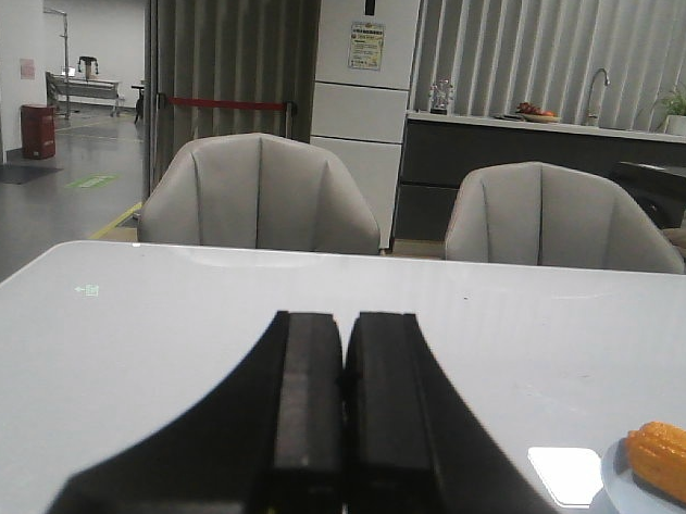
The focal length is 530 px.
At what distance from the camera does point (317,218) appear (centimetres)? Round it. around 115 cm
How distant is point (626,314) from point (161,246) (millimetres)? around 733 mm
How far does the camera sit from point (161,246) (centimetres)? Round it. around 90 cm
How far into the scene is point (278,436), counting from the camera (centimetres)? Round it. around 8 cm
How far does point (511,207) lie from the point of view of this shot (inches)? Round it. around 44 in
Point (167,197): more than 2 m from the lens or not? no
